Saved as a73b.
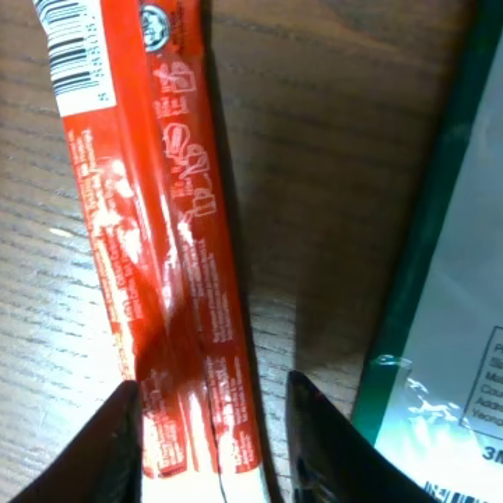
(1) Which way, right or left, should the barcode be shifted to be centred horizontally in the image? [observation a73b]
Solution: Right
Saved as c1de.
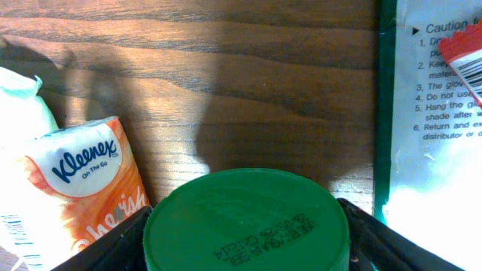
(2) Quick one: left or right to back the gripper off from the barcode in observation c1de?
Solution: Right
